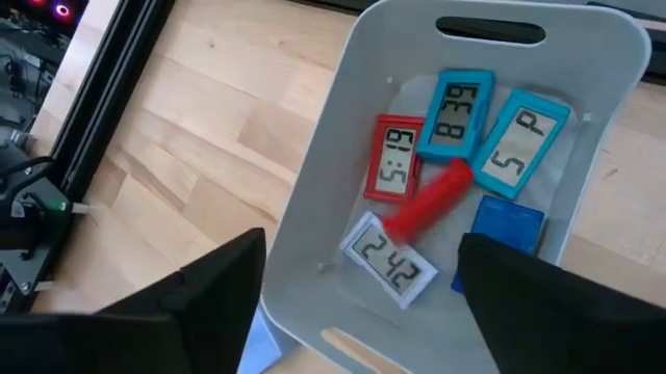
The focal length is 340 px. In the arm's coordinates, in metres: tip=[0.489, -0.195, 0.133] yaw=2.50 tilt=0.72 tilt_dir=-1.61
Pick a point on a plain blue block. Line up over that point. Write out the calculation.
Plain blue block: pixel (496, 228)
Where the gripper would land: (437, 250)
Offset right in the picture ≈ 0.037 m
Offset up in the picture ≈ 0.012 m
Picture right, in the arm's axes = (cos(yaw), sin(yaw)) = (cos(2.50), sin(2.50)) = (-0.801, 0.598)
Picture up, in the arm's axes = (-sin(yaw), cos(yaw)) = (-0.598, -0.801)
Move = offset right × picture right + offset up × picture up = 0.037 × (-0.801, 0.598) + 0.012 × (-0.598, -0.801) = (-0.037, 0.013) m
Target = tip + move = (0.489, -0.195) + (-0.037, 0.013) = (0.452, -0.182) m
Length of the move = √((-0.037)² + 0.013²) = 0.039 m
Lined up to begin with (within 0.02 m)? 0.039 ≥ 0.02, so no
